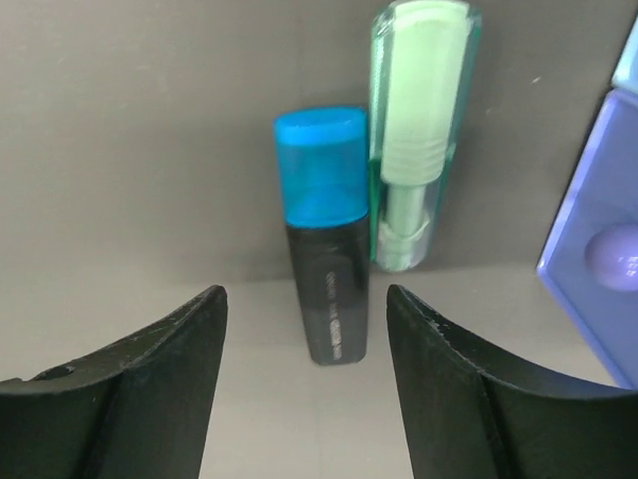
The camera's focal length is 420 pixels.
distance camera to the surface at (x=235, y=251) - 151 mm.
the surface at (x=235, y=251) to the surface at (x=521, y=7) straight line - 116 mm.
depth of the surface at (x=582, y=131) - 135 mm.
